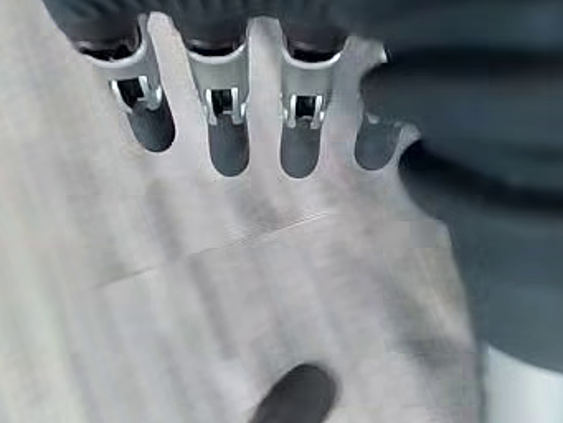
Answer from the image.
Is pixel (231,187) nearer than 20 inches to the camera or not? nope
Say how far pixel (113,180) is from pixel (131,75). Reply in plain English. The distance separating pixel (113,180) and pixel (131,75) is roughly 19.1 inches.
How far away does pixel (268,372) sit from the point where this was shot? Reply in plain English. Relative to the camera, pixel (268,372) sits at a depth of 21.7 inches.
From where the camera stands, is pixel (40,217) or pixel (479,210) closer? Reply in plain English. Between pixel (40,217) and pixel (479,210), the one more in the foreground is pixel (479,210).
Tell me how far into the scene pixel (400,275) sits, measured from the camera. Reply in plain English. Looking through the camera, pixel (400,275) is about 23.1 inches away.
